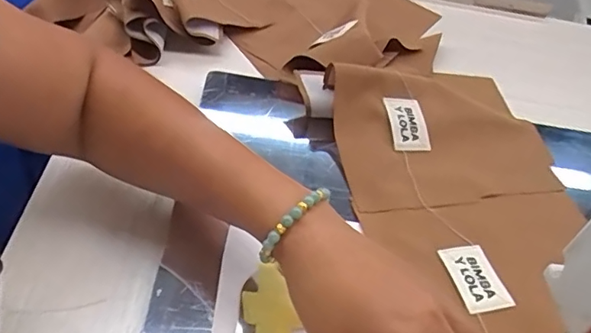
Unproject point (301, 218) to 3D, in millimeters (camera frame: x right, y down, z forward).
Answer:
(4, 32, 318)

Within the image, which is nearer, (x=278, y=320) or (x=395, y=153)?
(x=278, y=320)

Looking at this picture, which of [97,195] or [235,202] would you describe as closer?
[235,202]

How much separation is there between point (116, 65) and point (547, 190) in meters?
0.41

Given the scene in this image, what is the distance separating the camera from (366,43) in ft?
1.85

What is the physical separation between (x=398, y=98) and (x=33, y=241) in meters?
0.35

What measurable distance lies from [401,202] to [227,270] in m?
0.16

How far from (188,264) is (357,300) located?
196 mm

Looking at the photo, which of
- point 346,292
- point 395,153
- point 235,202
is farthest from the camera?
point 395,153

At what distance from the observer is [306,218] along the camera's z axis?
31.8cm

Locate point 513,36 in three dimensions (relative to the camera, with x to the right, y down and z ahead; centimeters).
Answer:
(31.0, -18.5, 73.5)

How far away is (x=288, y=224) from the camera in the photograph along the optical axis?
312 millimetres

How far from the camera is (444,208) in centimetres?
46.1

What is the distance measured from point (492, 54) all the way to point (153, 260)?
618 millimetres

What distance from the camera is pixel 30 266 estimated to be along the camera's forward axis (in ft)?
1.24

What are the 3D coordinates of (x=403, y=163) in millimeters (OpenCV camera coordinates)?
(103, -3, 492)

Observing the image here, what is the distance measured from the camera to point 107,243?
1.324 feet

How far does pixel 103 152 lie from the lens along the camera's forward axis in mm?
382

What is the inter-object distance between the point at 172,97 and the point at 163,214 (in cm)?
10.6

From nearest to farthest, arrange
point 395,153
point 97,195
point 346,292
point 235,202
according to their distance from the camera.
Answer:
point 346,292, point 235,202, point 97,195, point 395,153

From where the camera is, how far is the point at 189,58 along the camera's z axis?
59.2cm

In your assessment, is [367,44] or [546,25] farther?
[546,25]

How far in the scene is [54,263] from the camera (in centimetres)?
38.4
